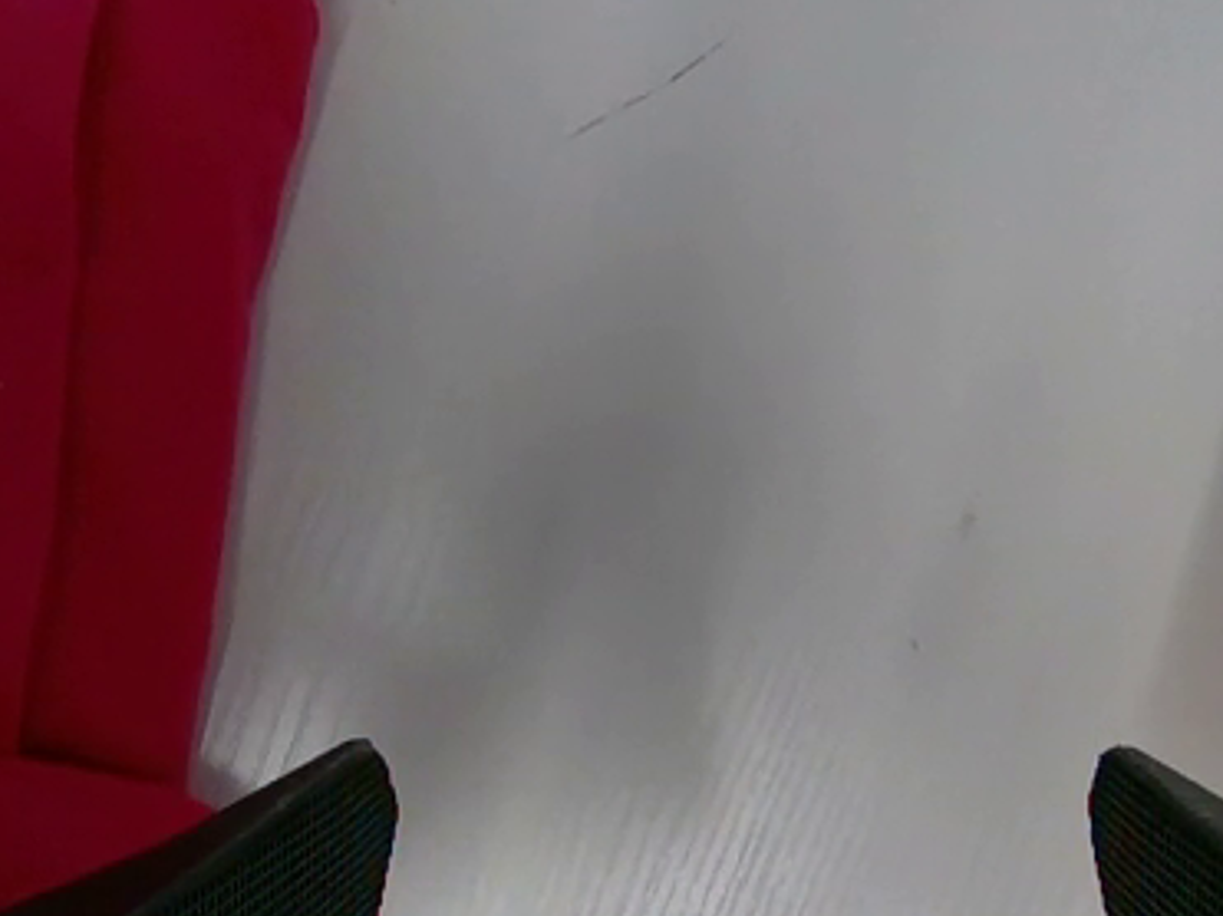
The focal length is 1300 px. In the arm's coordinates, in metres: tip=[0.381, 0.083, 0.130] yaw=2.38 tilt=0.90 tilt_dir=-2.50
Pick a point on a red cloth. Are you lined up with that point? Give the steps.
Red cloth: pixel (8, 60)
Going straight down, the gripper lands at: (625, 713)
Error right in the picture ≈ -0.107 m
Error up in the picture ≈ 0.111 m
Picture right, in the arm's axes = (cos(yaw), sin(yaw)) = (cos(2.38), sin(2.38)) = (-0.724, 0.690)
Picture up, in the arm's axes = (-sin(yaw), cos(yaw)) = (-0.690, -0.724)
Move = error right × picture right + error up × picture up = -0.107 × (-0.724, 0.690) + 0.111 × (-0.690, -0.724) = (0.001, -0.154) m
Goal = tip + move = (0.381, 0.083) + (0.001, -0.154) = (0.382, -0.071) m
Length of the move = √(0.001² + (-0.154)²) = 0.154 m
Lined up (within 0.02 m)? 0.154 ≥ 0.02, so no
